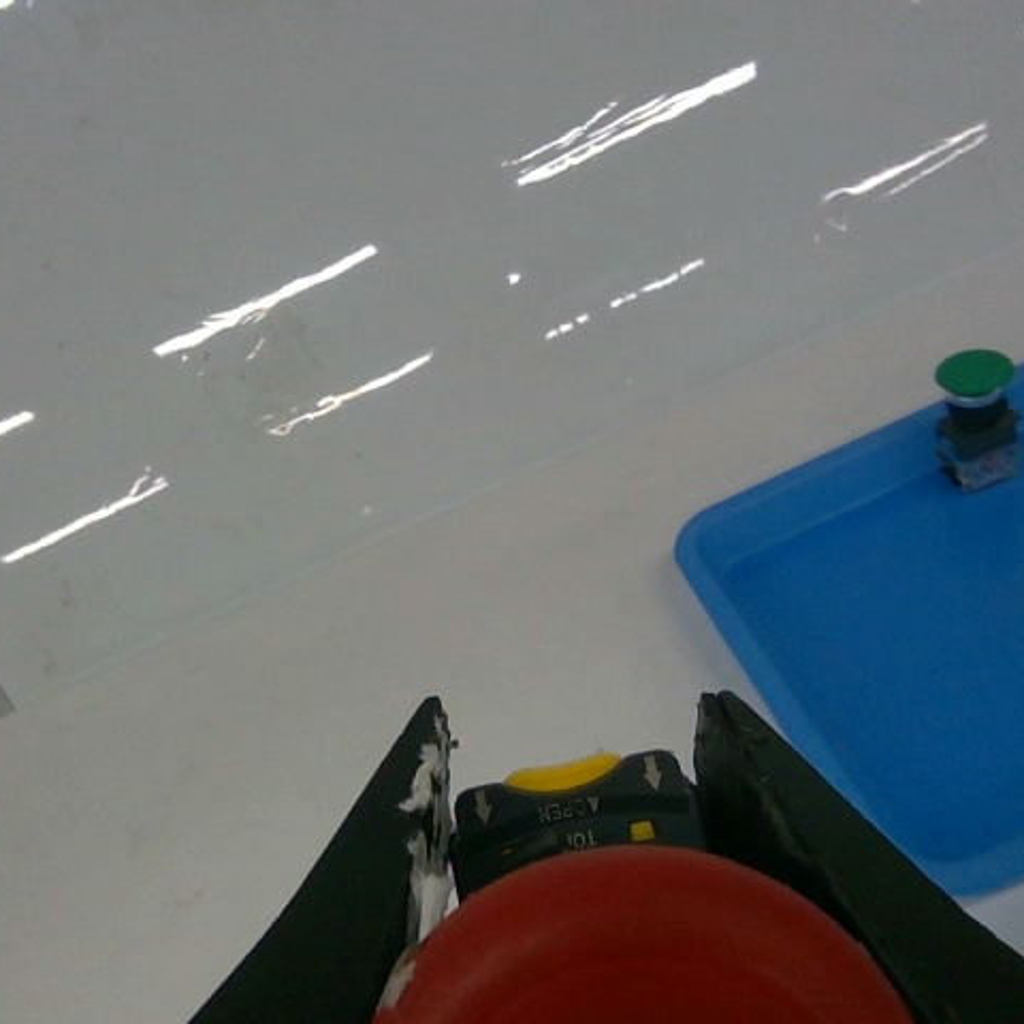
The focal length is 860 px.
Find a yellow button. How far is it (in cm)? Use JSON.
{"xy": [577, 773], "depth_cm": 9.5}
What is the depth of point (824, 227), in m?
0.658
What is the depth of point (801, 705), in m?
0.403
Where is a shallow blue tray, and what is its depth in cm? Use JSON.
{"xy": [956, 649], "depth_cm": 42.8}
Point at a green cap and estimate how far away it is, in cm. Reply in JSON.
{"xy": [980, 372], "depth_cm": 45.7}
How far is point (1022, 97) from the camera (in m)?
0.646
